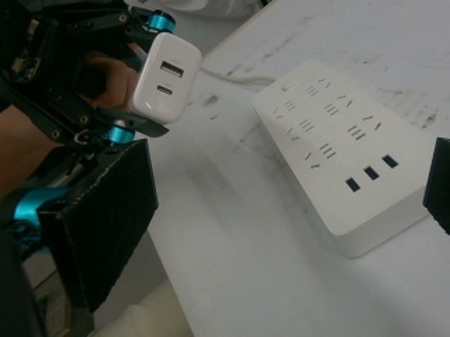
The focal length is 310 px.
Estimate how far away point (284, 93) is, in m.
0.32
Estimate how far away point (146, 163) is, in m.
0.10
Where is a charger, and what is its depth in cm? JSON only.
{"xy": [165, 77], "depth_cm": 16.8}
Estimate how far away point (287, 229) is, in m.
0.24
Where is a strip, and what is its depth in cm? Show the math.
Location: (341, 148)
Opposite edges: (298, 180), (401, 118)
Size in pixels = √((401 - 298)² + (180 - 118)²) = 120 px
Physical size ≈ 8.5 cm
Depth = focal length · physical size / size in pixels = 310 · 8.5 / 120 = 22.0 cm
